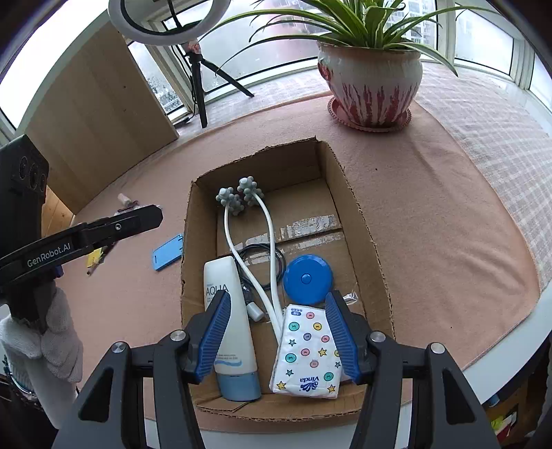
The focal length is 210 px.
Q: i need the depth for the cardboard box at 348,193
Don't guess: give n/a if it isn't shown.
A: 0.182 meters
Q: Point to a pink-covered counter, then give the depth in m. Don't guess: give n/a if it isn't shown.
A: 449,242, 0.187 meters
Q: What is the depth value of pixel 357,236?
A: 0.181 meters
Q: Is the separation between pixel 238,304 and the camera under 0.1 meters?
A: no
